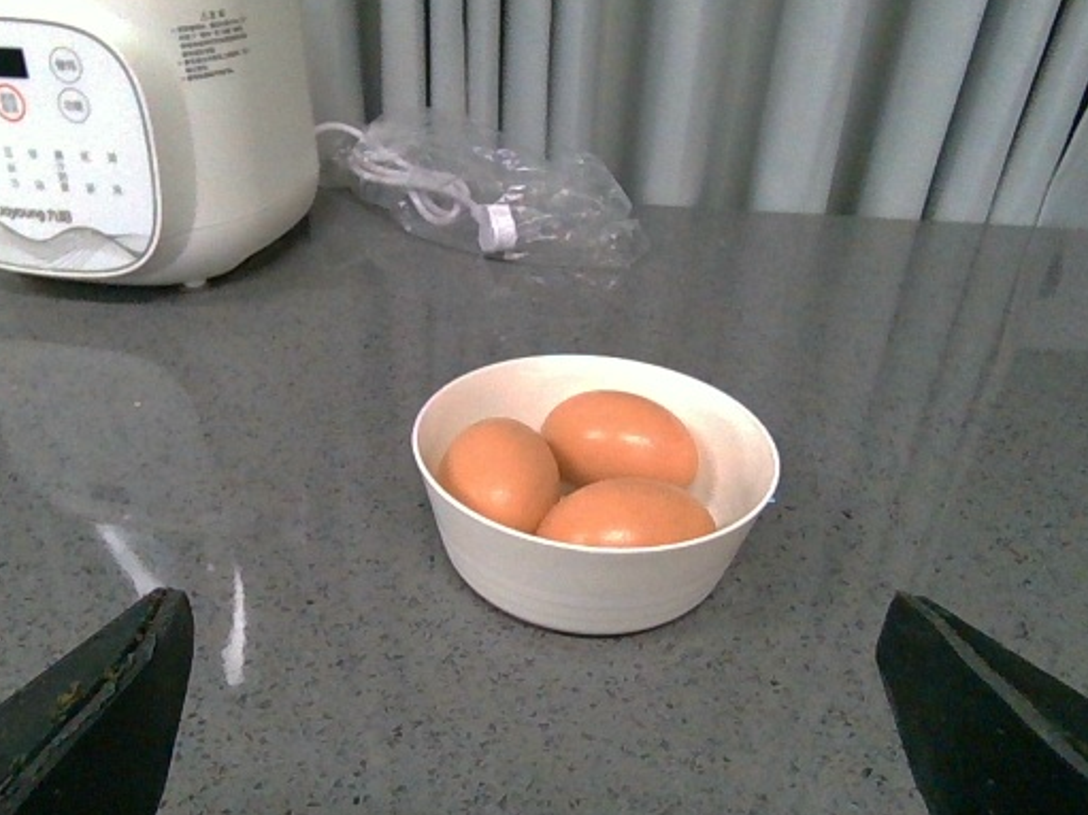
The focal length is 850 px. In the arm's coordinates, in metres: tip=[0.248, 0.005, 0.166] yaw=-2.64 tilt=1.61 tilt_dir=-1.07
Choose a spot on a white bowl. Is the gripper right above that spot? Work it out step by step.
White bowl: pixel (575, 588)
Going straight down, the gripper lands: below the picture
Error right in the picture ≈ 0.024 m
Error up in the picture ≈ 0.112 m
Picture right, in the arm's axes = (cos(yaw), sin(yaw)) = (cos(-2.64), sin(-2.64)) = (-0.877, -0.481)
Picture up, in the arm's axes = (-sin(yaw), cos(yaw)) = (0.481, -0.877)
Move = error right × picture right + error up × picture up = 0.024 × (-0.877, -0.481) + 0.112 × (0.481, -0.877) = (0.033, -0.110) m
Goal = tip + move = (0.248, 0.005) + (0.033, -0.110) = (0.281, -0.105) m
Length of the move = √(0.033² + (-0.110)²) = 0.115 m
Lined up (within 0.02 m)? 0.115 ≥ 0.02, so no
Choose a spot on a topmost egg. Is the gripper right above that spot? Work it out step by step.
Topmost egg: pixel (605, 433)
Going straight down, the gripper lands: below the picture
Error right in the picture ≈ 0.042 m
Error up in the picture ≈ 0.180 m
Picture right, in the arm's axes = (cos(yaw), sin(yaw)) = (cos(-2.64), sin(-2.64)) = (-0.877, -0.481)
Picture up, in the arm's axes = (-sin(yaw), cos(yaw)) = (0.481, -0.877)
Move = error right × picture right + error up × picture up = 0.042 × (-0.877, -0.481) + 0.180 × (0.481, -0.877) = (0.050, -0.178) m
Goal = tip + move = (0.248, 0.005) + (0.050, -0.178) = (0.298, -0.173) m
Length of the move = √(0.050² + (-0.178)²) = 0.185 m
Lined up (within 0.02 m)? 0.185 ≥ 0.02, so no
